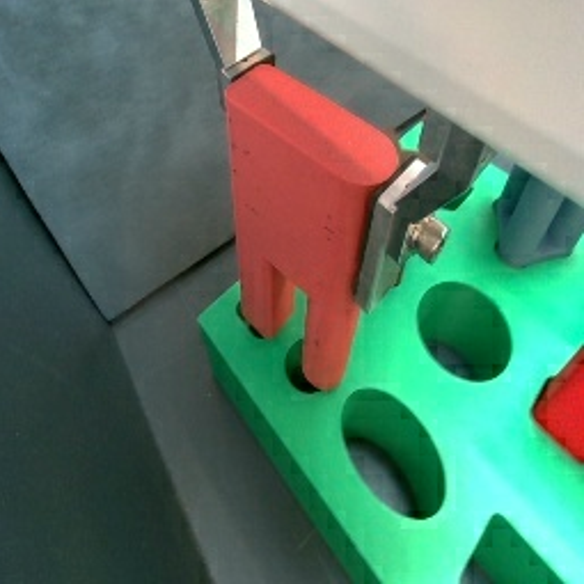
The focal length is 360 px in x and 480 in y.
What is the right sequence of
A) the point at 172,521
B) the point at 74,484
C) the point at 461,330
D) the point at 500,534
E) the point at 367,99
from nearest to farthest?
the point at 74,484 < the point at 500,534 < the point at 172,521 < the point at 461,330 < the point at 367,99

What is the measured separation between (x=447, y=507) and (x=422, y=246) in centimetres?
10.4

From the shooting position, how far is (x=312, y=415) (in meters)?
0.184

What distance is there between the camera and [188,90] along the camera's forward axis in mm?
287

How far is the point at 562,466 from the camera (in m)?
0.170

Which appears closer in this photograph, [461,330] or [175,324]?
[461,330]

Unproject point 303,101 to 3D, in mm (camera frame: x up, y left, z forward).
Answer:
(52, -4, 130)

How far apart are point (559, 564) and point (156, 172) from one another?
0.973ft

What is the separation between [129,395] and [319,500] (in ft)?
0.457

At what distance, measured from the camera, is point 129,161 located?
0.885 ft

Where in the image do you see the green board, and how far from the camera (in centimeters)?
(273,422), 18.3 centimeters

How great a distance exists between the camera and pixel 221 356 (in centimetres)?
20.6

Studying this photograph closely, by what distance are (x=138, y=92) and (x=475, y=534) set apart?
299 millimetres

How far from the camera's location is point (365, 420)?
0.213 metres

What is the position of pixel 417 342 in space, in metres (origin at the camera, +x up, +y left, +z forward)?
(-0.021, -0.071, 0.204)

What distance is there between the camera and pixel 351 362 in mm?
199

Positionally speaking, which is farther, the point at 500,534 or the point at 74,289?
the point at 74,289

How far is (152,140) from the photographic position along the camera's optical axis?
276 mm
